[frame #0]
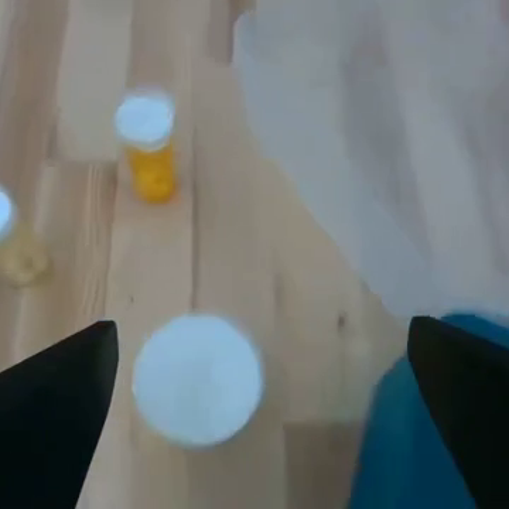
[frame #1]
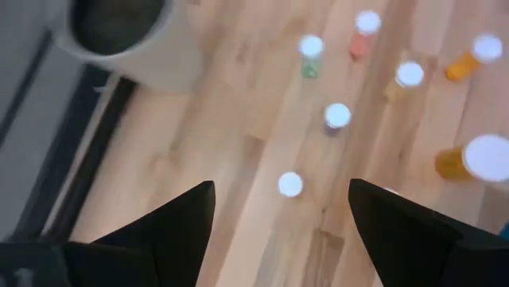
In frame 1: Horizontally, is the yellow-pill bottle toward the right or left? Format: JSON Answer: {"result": "right"}
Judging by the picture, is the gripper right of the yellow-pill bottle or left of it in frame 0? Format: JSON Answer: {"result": "right"}
